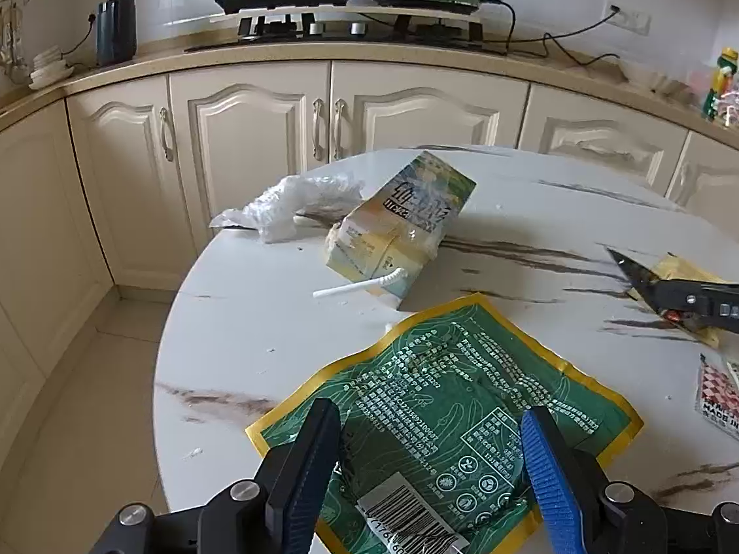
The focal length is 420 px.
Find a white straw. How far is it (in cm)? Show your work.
Pixel: (397, 274)
Endpoints: (315, 298), (405, 273)
Size in the image = √((405 − 315)² + (298 − 273)²) = 93 px
Real size ≈ 5.6 cm
Depth = focal length × real size / size in the image = 420 × 5.6 / 93 = 25.3 cm
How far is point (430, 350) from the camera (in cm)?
14.6
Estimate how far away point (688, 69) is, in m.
1.116
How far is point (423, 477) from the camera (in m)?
0.113
